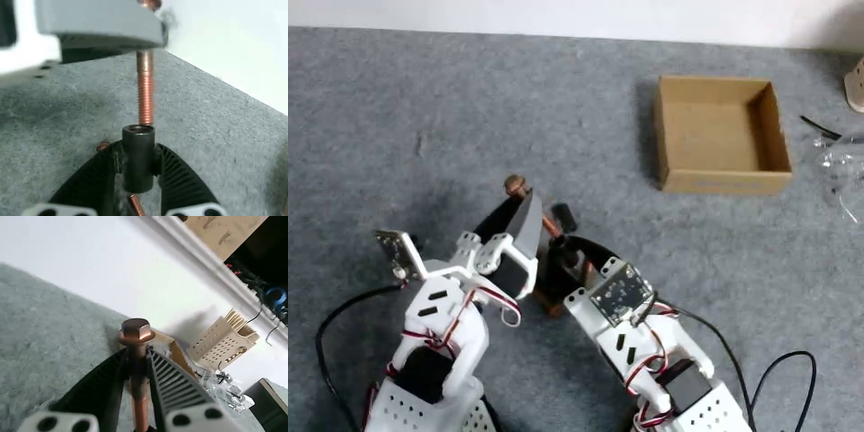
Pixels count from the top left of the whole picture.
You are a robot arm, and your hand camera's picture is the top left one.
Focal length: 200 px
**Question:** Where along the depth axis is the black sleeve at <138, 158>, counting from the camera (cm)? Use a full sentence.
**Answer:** Measured from the camera, the black sleeve at <138, 158> is 11 centimetres away.

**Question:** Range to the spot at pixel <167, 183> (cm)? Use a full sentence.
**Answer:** The spot at pixel <167, 183> is at a depth of 9 centimetres.

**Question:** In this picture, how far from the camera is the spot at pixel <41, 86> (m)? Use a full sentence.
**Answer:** From the lens, the spot at pixel <41, 86> is about 0.31 metres away.

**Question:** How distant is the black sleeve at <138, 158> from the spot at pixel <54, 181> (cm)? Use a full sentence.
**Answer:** The direct distance between the spot at pixel <54, 181> and the black sleeve at <138, 158> works out to 14 centimetres.

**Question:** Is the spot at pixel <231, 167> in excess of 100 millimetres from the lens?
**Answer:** Yep.

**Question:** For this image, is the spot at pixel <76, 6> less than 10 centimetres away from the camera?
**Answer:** Yep.

